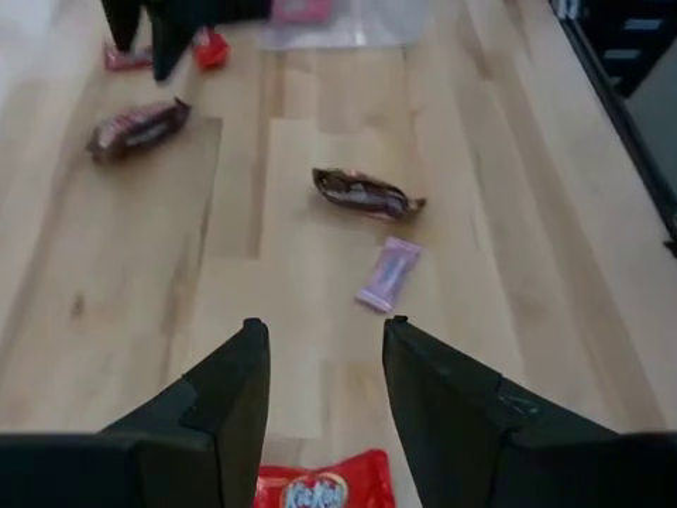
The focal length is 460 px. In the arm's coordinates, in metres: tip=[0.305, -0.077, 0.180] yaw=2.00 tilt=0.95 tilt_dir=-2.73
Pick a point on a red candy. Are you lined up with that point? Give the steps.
Red candy: at (349, 484)
Where the gripper would land, going straight down: (299, 470)
Offset right in the picture ≈ 0.027 m
Offset up in the picture ≈ -0.008 m
Picture right, in the arm's axes = (cos(yaw), sin(yaw)) = (cos(2.00), sin(2.00)) = (-0.416, 0.909)
Picture up, in the arm's axes = (-sin(yaw), cos(yaw)) = (-0.909, -0.416)
Move = offset right * picture right + offset up * picture up = 0.027 * (-0.416, 0.909) + (-0.008) * (-0.909, -0.416) = (-0.004, 0.028) m
Goal = tip + move = (0.305, -0.077) + (-0.004, 0.028) = (0.301, -0.049) m
Distance to move = sqrt((-0.004)^2 + 0.028^2) = 0.028 m
Lined up (within 0.02 m)? 0.028 >= 0.02, so no
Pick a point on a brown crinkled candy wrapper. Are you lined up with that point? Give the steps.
Brown crinkled candy wrapper: at (353, 189)
Where the gripper would land, going straight down: (299, 470)
Offset right in the picture ≈ 0.044 m
Offset up in the picture ≈ 0.195 m
Picture right, in the arm's axes = (cos(yaw), sin(yaw)) = (cos(2.00), sin(2.00)) = (-0.416, 0.909)
Picture up, in the arm's axes = (-sin(yaw), cos(yaw)) = (-0.909, -0.416)
Move = offset right * picture right + offset up * picture up = 0.044 * (-0.416, 0.909) + 0.195 * (-0.909, -0.416) = (-0.196, -0.041) m
Goal = tip + move = (0.305, -0.077) + (-0.196, -0.041) = (0.109, -0.118) m
Distance to move = sqrt((-0.196)^2 + (-0.041)^2) = 0.200 m
Lined up (within 0.02 m)? 0.200 >= 0.02, so no
